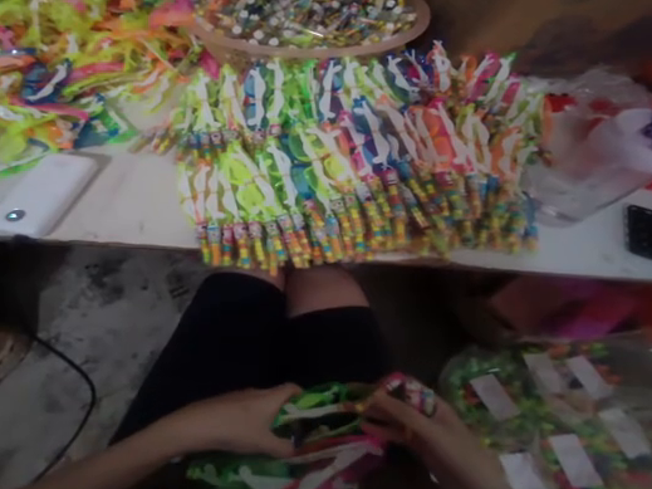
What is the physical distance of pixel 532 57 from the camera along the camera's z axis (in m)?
0.599

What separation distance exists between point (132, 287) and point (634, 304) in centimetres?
103.7

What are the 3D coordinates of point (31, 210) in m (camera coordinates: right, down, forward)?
(-0.339, -0.051, 0.407)

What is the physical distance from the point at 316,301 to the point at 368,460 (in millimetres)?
204

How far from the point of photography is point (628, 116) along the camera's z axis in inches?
15.40

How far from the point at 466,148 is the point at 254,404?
40.9cm

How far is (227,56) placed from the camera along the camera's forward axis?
52.0cm

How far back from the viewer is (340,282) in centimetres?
54.8

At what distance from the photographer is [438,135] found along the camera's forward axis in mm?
458

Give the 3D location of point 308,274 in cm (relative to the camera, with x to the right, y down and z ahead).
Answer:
(-3.0, 4.8, 54.0)

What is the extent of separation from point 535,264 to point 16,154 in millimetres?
694

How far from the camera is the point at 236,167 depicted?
0.458m

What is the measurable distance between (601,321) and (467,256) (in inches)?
18.58

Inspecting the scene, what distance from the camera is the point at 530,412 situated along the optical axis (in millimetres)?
803

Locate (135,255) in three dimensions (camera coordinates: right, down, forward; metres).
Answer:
(-0.508, 0.035, 1.000)

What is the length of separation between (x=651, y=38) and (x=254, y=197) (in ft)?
2.230

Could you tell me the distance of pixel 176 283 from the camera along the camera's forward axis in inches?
40.18

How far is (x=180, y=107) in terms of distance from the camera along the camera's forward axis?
52.1cm
